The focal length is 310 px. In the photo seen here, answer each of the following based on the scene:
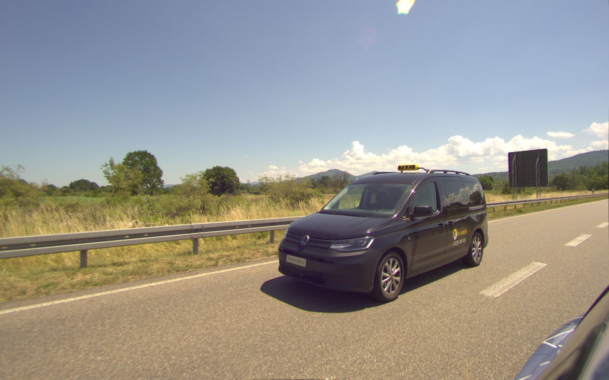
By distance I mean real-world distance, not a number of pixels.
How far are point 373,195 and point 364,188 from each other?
63 centimetres

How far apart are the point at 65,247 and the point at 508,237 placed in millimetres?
10902

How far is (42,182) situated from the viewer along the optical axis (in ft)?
83.0

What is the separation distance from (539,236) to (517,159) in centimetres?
2681

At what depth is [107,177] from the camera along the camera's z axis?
1370 inches

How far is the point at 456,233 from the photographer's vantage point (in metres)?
5.40

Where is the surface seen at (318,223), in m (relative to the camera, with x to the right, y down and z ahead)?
(0.28, 0.56, 4.94)

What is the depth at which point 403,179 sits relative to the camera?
5.49 meters

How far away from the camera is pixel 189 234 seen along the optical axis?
21.6ft

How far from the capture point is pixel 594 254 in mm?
7009

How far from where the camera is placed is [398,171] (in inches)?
239

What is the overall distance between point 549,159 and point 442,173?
32.2 meters

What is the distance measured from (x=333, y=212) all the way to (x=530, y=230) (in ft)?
30.3

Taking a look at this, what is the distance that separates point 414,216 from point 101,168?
41.1 m

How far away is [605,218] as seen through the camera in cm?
1472

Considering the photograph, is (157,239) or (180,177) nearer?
(157,239)

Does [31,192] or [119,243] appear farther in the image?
[31,192]

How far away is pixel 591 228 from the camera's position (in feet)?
37.4

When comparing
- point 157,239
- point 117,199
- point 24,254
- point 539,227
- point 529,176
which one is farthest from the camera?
point 117,199

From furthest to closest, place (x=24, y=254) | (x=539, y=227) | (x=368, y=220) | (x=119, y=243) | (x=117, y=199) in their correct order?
(x=117, y=199), (x=539, y=227), (x=119, y=243), (x=24, y=254), (x=368, y=220)

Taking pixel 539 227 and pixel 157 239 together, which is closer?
pixel 157 239

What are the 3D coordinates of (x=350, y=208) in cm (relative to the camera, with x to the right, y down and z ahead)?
(92, 39, 571)

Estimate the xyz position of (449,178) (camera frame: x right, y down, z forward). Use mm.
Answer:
(2669, -145, 5643)
